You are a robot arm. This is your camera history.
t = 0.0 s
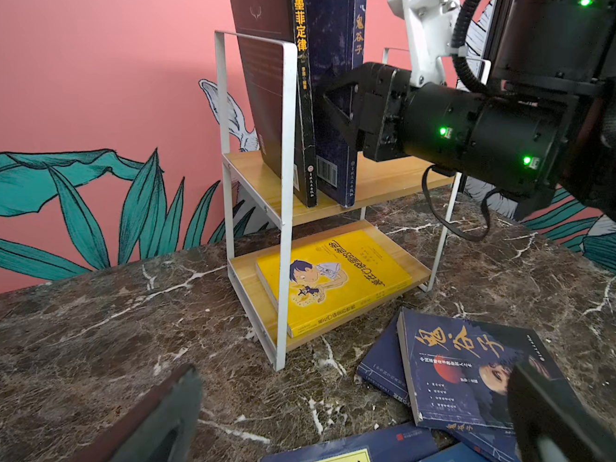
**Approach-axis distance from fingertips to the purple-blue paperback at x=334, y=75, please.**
~25.1 cm

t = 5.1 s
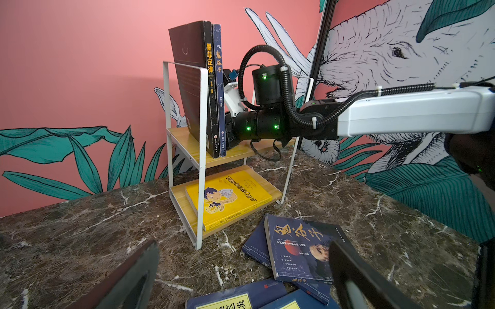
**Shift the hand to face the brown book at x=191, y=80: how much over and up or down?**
8.6 cm to the left, 5.2 cm up

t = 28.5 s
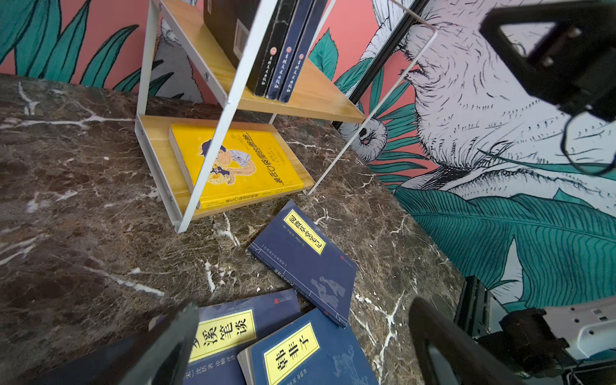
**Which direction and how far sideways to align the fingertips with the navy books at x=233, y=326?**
7.6 cm to the left

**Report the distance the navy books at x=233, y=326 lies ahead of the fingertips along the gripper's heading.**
~9.4 cm

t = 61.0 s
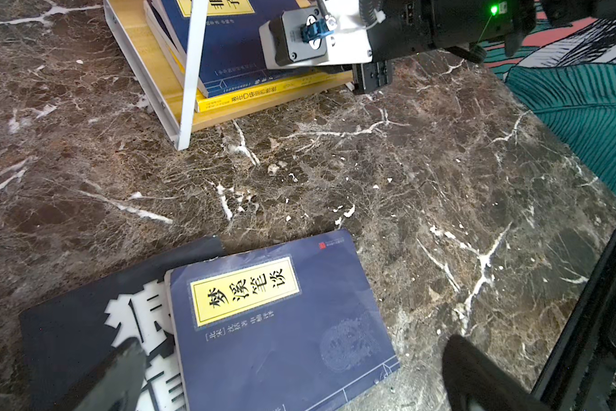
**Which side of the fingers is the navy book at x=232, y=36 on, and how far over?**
6.0 cm to the left

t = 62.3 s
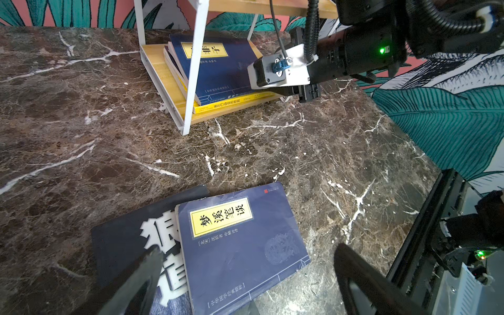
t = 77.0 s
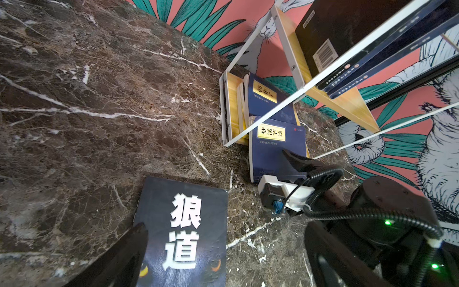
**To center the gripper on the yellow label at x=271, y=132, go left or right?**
Right

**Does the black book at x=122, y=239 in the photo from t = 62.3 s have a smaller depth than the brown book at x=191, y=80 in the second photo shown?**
Yes

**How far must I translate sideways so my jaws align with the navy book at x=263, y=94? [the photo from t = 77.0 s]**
10.2 cm to the right

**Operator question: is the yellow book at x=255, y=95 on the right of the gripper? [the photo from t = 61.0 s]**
No

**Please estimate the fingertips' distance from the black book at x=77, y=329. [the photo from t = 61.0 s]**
~19.9 cm

